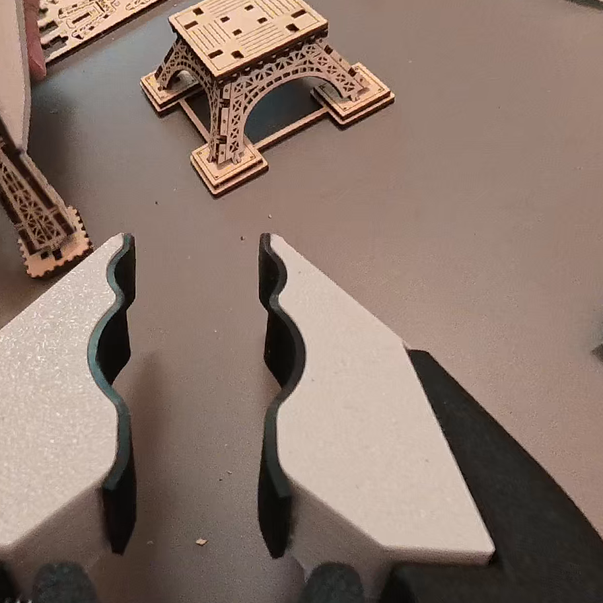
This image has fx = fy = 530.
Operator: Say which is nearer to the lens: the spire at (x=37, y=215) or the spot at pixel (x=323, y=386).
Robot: The spot at pixel (x=323, y=386)
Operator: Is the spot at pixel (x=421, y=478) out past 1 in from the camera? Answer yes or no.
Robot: Yes
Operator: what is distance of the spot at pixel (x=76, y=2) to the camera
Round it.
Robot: 28 cm
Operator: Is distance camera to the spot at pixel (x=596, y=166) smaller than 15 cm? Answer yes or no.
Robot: No
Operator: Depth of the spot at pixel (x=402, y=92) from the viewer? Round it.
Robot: 23 cm
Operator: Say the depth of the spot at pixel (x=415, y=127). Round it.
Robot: 22 cm
